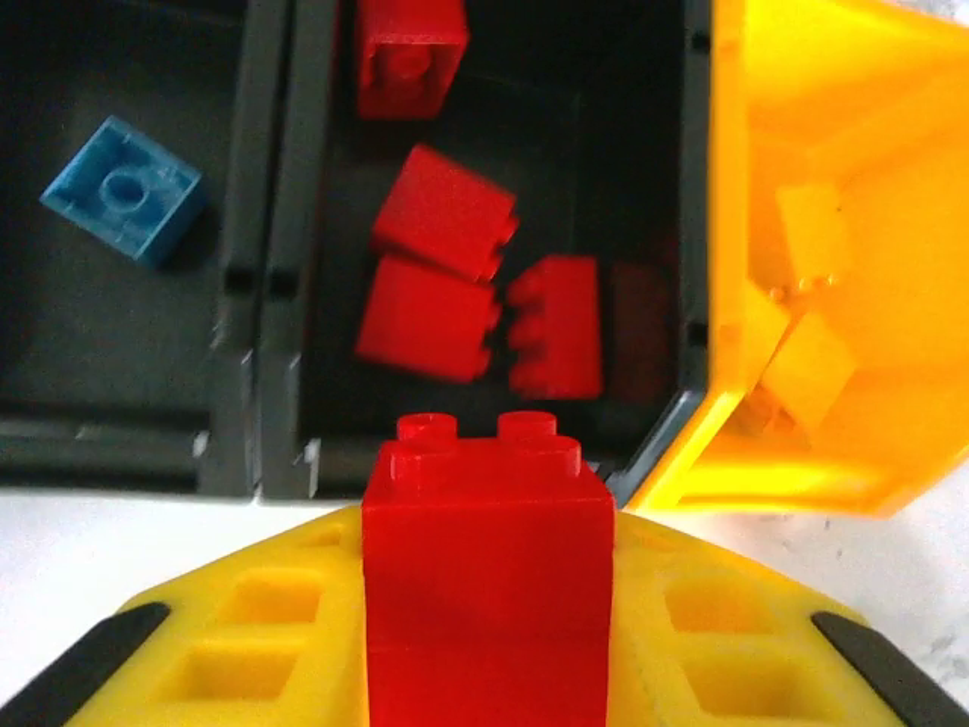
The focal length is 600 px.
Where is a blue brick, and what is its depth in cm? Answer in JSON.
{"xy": [123, 190], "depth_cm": 18.4}
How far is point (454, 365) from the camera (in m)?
0.192
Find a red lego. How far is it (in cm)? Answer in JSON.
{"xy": [445, 215], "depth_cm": 19.6}
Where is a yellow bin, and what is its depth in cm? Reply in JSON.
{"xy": [836, 408], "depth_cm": 24.2}
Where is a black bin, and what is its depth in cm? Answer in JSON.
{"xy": [577, 105], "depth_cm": 24.9}
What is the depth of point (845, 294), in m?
0.245
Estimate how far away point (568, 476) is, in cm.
6.9
